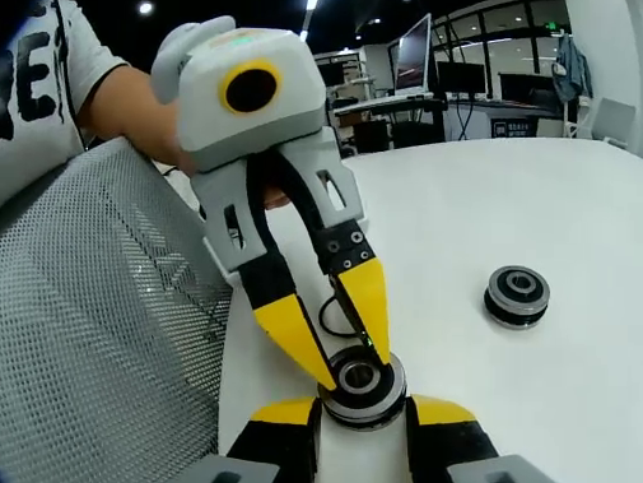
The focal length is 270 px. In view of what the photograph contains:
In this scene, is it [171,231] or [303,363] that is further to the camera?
[171,231]

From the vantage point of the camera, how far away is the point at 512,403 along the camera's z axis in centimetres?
8.7

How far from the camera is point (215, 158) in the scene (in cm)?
11.3

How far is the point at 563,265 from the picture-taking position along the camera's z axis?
5.91 inches

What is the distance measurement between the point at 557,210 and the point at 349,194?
26.4 centimetres

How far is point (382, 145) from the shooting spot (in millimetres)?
3104

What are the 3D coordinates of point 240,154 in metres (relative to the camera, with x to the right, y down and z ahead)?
(-0.039, -0.041, 0.120)

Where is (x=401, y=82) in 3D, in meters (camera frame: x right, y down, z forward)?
(0.242, -0.531, 0.747)

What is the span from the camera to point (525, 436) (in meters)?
0.07

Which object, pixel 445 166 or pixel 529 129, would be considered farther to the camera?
pixel 529 129

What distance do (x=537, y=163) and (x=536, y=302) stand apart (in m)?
0.40

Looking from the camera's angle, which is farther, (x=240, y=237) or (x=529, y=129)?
(x=529, y=129)

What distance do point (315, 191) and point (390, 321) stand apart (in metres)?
0.09

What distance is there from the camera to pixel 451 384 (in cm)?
10.9

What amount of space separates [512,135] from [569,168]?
1.73 meters

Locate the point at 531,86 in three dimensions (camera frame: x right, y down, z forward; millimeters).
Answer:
(2055, -1717, 1801)

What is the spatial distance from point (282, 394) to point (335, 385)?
0.142 ft

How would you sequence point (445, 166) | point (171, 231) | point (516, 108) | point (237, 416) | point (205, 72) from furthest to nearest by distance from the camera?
point (516, 108) > point (445, 166) > point (171, 231) > point (237, 416) > point (205, 72)

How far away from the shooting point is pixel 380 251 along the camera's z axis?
22.8 cm

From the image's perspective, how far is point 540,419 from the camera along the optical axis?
73mm

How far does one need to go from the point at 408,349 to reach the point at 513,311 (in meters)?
0.07

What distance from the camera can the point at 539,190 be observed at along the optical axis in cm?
26.6

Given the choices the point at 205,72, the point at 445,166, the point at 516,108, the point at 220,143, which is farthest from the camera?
the point at 516,108
